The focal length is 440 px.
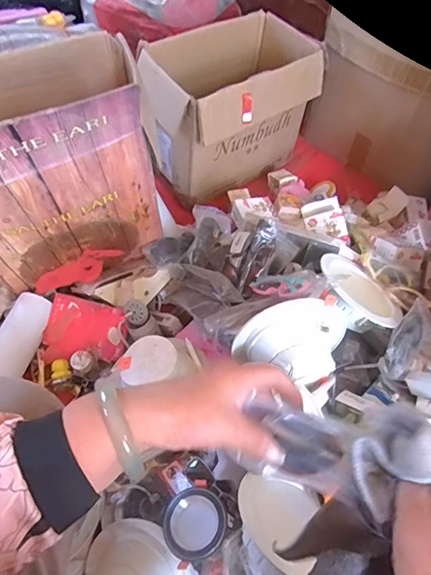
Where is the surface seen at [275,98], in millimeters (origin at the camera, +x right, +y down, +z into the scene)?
(133, -422, 988)

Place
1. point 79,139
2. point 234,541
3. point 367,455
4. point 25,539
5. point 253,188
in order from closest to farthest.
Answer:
point 25,539 → point 367,455 → point 79,139 → point 234,541 → point 253,188

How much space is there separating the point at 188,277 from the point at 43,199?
0.322 metres

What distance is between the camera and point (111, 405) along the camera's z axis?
31.2cm

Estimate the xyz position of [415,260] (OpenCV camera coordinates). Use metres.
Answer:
(0.418, -0.057, 0.927)

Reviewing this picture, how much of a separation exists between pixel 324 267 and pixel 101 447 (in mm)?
558

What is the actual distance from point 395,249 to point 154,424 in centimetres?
75.4

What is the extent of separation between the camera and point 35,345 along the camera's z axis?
2.734 ft

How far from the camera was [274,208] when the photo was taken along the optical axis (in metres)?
0.993

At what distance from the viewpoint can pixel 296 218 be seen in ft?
3.325

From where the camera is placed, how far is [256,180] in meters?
1.175

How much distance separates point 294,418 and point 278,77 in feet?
2.703

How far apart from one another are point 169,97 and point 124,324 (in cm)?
49.1

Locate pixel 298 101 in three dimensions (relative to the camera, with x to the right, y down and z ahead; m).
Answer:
(0.196, -0.442, 1.050)

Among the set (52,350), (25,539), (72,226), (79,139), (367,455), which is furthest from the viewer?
(52,350)

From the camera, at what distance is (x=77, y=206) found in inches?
26.89

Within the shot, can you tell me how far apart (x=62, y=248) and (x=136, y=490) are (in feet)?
1.375

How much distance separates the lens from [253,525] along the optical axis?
590mm

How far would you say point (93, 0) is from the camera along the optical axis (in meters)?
1.180

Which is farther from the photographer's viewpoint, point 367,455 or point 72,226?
point 72,226

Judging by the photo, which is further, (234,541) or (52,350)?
(52,350)

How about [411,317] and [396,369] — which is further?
[411,317]

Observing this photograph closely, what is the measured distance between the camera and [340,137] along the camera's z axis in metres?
1.198
